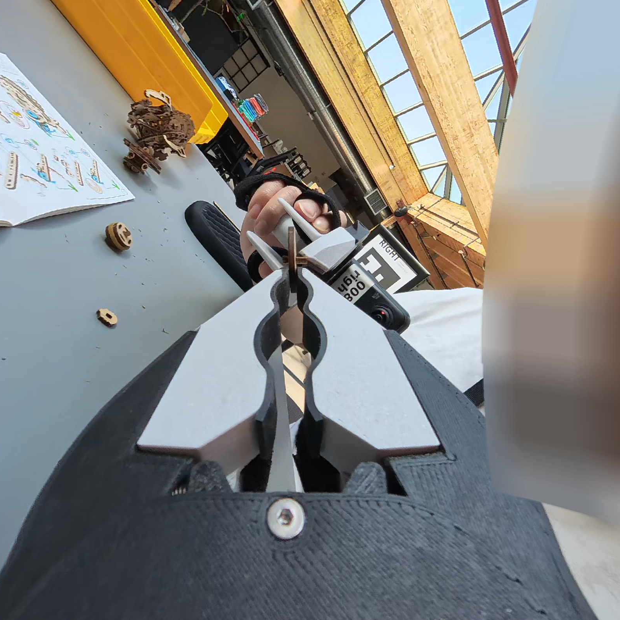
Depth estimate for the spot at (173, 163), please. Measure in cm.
About 47.9 centimeters.
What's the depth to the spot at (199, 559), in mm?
Roughly 46 millimeters.
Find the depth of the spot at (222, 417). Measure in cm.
It's roughly 7.0 centimeters from the lens.
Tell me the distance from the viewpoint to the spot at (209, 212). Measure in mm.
The spot at (209, 212) sits about 424 millimeters away.
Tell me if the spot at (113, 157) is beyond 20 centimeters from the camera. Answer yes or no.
Yes
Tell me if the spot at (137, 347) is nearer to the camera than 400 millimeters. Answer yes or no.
Yes
